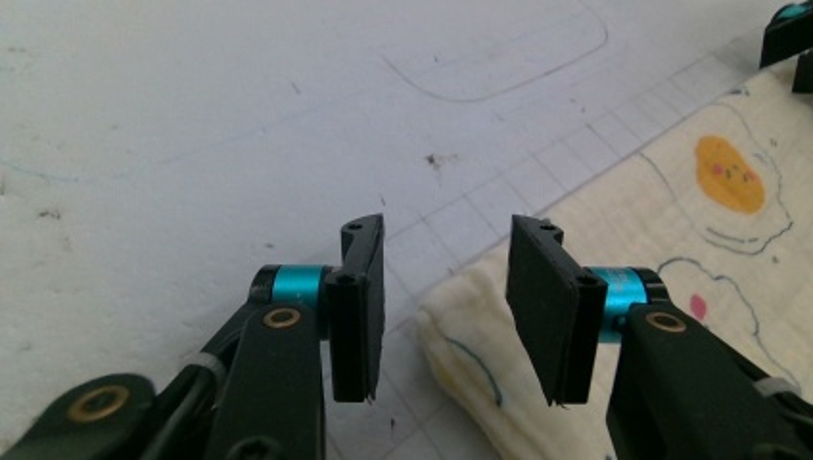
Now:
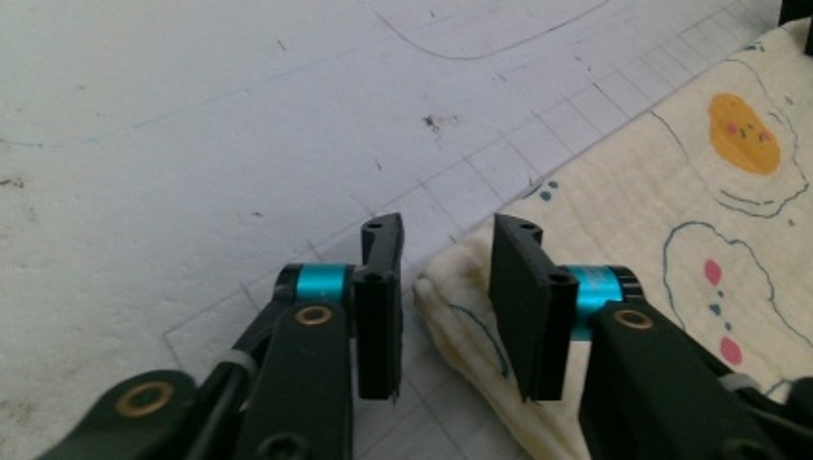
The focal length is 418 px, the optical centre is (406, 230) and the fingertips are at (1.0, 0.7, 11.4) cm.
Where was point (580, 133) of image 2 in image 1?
[573, 172]
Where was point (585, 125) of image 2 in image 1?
[578, 164]
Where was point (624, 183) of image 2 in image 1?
[613, 220]
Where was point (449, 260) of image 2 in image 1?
[448, 291]
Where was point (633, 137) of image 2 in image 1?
[623, 176]
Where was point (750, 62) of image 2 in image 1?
[736, 105]
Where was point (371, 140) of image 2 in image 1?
[376, 177]
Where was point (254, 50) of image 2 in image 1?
[270, 93]
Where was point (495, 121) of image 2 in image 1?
[493, 160]
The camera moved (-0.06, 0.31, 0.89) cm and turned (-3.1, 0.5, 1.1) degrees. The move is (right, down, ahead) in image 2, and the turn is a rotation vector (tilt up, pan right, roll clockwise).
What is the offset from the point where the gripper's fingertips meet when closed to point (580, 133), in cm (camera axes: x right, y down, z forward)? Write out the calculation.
Match in image 1: (573, 172)
Lens distortion: small, but the parallax is too slight for a reliable depth
Estimated depth ≈ 15.8 cm
Right of the camera = (x - centre x) * depth / focal length = (580 - 406) * 15.8 / 418 = 6.6 cm
Down from the camera = (y - centre y) * depth / focal length = (133 - 230) * 15.8 / 418 = -3.7 cm
Offset = (right, down, depth) - fingertips = (6.6, -3.7, 15.8) - (1.0, 0.7, 11.4) = (5.6, -4.4, 4.4) cm
Would the fingertips close on that exact spot? no
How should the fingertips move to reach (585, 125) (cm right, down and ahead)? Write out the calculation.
Match in image 1: (578, 164)
Lens distortion: small
With the camera's turn undone = (578, 164) rotated by (3.1, -0.5, -1.1) degrees = (574, 138)
Parallax in y = 138 - 125 = 13 px
Pixels from centre = 138 - 230 = -92 px
Depth = (focal length * move down - pixels from centre * move ahead) / parallax = (418 * 0.31 - (-92) * 0.89) / 13 = (129.58 - (-81.88)) / 13 = 211.46 / 13 = 16.3 cm
Right of the camera = (x - centre x) * depth / focal length = (585 - 406) * 16.3 / 418 = 7.0 cm
Down from the camera = (y - centre y) * depth / focal length = (125 - 230) * 16.3 / 418 = -4.1 cm
Offset = (right, down, depth) - fingertips = (7.0, -4.1, 16.3) - (1.0, 0.7, 11.4) = (6.0, -4.8, 4.9) cm
Would the fingertips close on that exact spot? no
